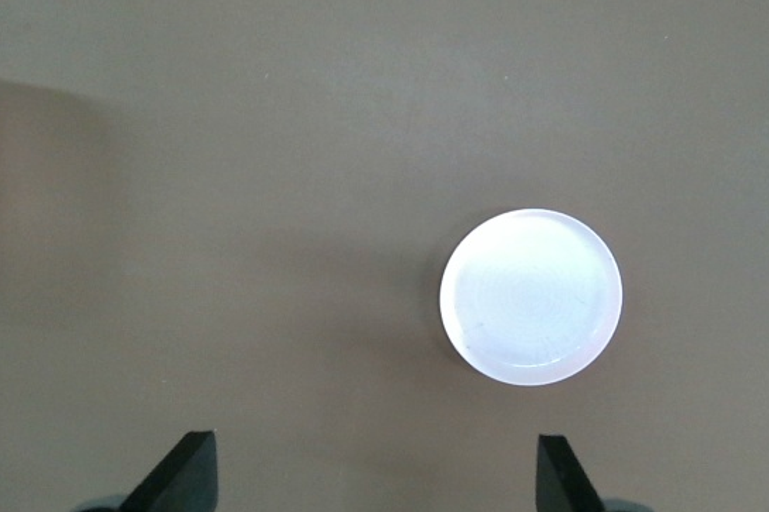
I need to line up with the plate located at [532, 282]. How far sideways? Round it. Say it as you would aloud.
Thirteen centimetres to the right

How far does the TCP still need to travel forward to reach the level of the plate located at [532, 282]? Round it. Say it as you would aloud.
Forty centimetres

